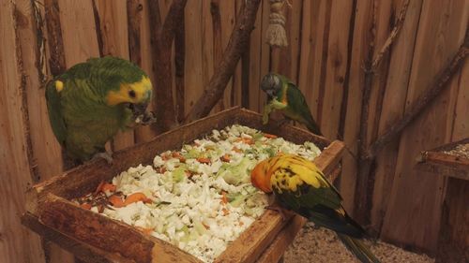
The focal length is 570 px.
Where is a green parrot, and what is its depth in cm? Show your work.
Pixel: (97, 105)
Endpoints: (55, 137), (142, 70)
Span in pixels = √((142 - 55)² + (137 - 70)²) = 110 px
Real span ≈ 20.0 cm
Depth = focal length × real span / span in pixels = 570 × 20.0 / 110 = 103.6 cm
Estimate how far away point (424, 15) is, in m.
1.502
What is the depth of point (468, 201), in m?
1.221
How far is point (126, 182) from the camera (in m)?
1.105
